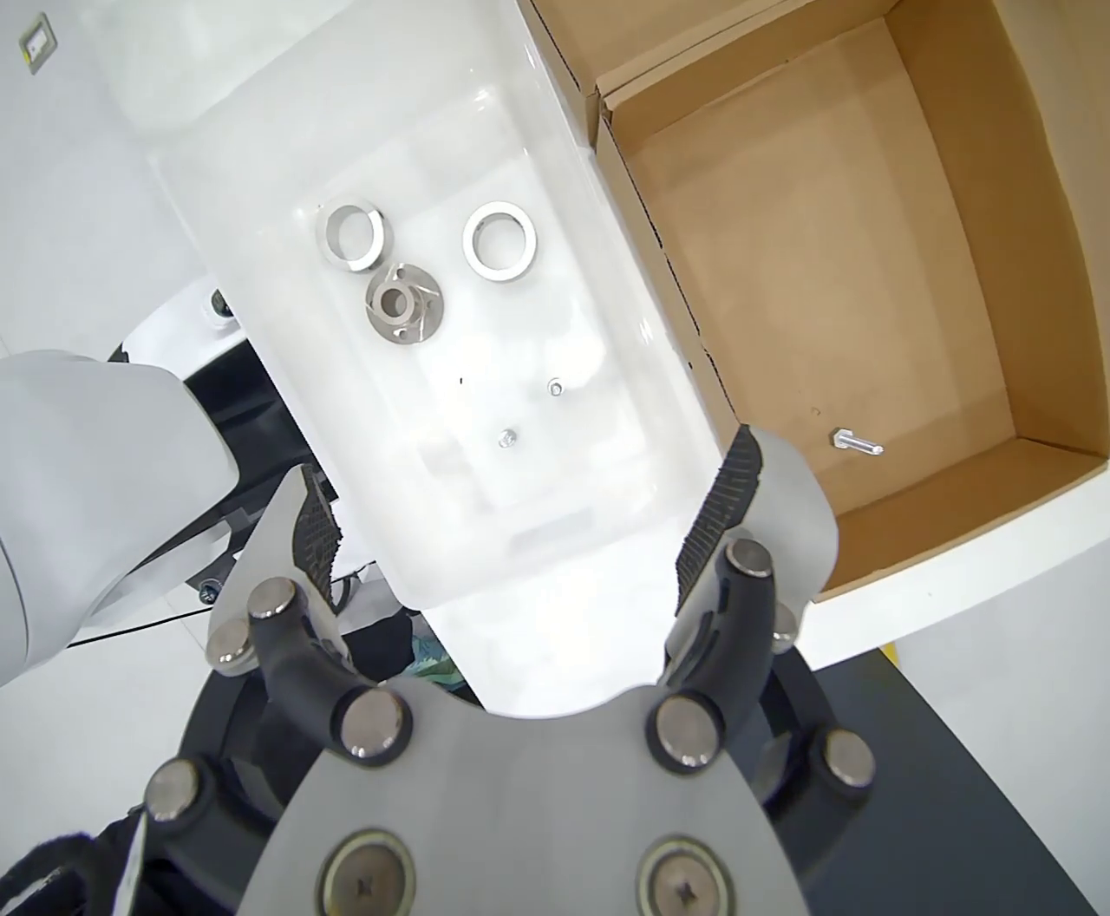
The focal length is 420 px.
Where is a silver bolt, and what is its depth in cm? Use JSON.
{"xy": [858, 442], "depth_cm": 27.5}
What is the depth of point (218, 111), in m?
0.280
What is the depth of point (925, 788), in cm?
64.6
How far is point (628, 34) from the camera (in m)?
0.242
